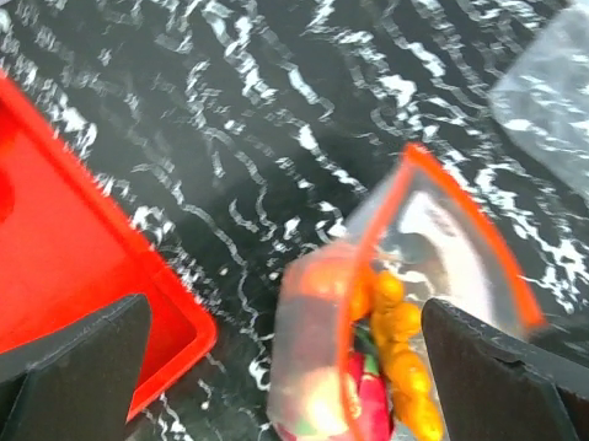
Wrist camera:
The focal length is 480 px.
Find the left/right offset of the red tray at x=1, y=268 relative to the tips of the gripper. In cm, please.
27.8 left
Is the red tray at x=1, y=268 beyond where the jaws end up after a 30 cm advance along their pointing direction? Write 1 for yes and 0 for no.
0
